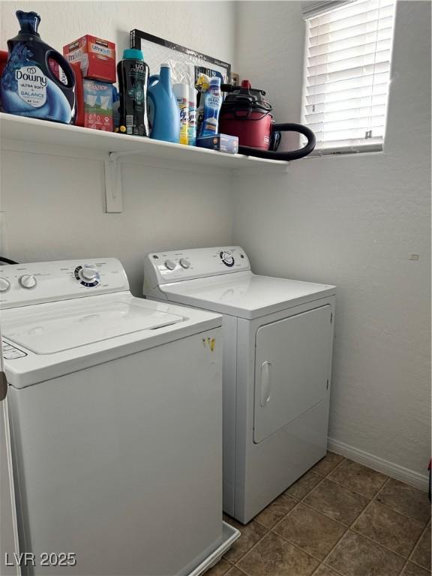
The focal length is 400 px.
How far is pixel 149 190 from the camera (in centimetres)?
208

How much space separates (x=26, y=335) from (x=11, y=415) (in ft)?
0.99

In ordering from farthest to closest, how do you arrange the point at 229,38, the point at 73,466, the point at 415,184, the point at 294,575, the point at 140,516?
the point at 229,38
the point at 415,184
the point at 294,575
the point at 140,516
the point at 73,466

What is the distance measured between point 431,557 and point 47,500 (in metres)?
1.50

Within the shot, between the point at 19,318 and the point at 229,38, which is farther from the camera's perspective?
the point at 229,38

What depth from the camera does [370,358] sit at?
209 cm

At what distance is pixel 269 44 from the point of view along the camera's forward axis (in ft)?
7.36

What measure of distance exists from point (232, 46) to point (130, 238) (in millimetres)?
1360

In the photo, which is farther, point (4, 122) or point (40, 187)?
point (40, 187)

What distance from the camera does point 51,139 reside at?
5.03 ft

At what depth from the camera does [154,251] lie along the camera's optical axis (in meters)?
2.15

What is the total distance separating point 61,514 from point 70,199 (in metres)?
1.26

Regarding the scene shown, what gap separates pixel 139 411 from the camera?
3.91 ft

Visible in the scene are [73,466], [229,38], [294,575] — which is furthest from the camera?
[229,38]

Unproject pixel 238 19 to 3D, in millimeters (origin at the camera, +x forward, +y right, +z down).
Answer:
(2350, 131, -1595)

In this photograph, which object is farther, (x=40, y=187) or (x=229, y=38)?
(x=229, y=38)

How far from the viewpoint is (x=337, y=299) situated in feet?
7.12

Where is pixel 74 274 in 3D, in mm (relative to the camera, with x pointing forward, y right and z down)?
(1603, -572, -56)

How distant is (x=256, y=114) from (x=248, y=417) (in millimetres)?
1449

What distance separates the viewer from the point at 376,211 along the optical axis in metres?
1.97

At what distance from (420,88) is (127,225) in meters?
1.49

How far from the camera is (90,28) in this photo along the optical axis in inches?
67.4

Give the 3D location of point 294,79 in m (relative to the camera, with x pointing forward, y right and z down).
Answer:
(2.18, 0.43, -1.15)
